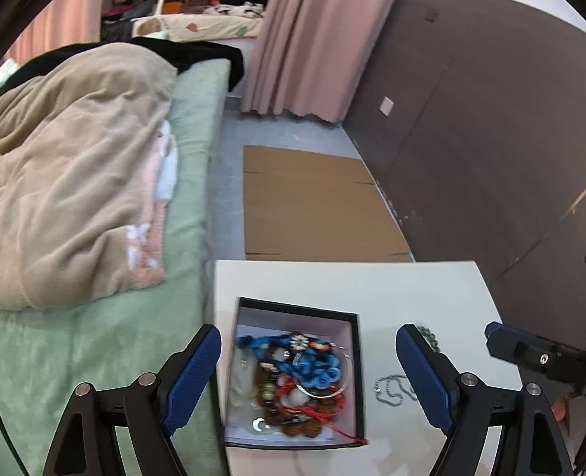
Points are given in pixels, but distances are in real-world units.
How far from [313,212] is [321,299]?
0.771 meters

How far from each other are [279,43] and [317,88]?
398 millimetres

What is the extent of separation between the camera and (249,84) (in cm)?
124.7

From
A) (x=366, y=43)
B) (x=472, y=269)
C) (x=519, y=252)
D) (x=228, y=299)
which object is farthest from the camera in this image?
(x=366, y=43)

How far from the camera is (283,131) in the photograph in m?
1.421

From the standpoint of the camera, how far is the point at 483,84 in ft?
1.914

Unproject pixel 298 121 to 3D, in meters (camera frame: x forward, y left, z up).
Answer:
(1.552, -0.026, 0.773)

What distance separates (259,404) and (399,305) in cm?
20.8

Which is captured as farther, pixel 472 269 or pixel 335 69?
pixel 335 69

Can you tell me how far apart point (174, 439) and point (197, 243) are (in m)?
0.225

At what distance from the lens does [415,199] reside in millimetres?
994

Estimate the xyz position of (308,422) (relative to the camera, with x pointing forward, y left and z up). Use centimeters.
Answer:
(17.0, -1.1, -15.3)

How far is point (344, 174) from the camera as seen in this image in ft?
4.132

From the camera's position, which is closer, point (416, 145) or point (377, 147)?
point (416, 145)

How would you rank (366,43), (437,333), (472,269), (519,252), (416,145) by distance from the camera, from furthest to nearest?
(366,43)
(416,145)
(519,252)
(472,269)
(437,333)

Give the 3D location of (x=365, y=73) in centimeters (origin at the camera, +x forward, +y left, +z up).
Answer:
(132.8, -44.2, 106.0)

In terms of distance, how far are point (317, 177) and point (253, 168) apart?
303 millimetres

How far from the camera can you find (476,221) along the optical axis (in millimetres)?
692

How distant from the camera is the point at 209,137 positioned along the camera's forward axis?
46.7 cm

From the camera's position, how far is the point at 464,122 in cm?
70.6

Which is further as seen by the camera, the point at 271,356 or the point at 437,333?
the point at 437,333

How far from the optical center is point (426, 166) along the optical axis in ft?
3.024

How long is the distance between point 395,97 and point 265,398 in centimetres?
135.7
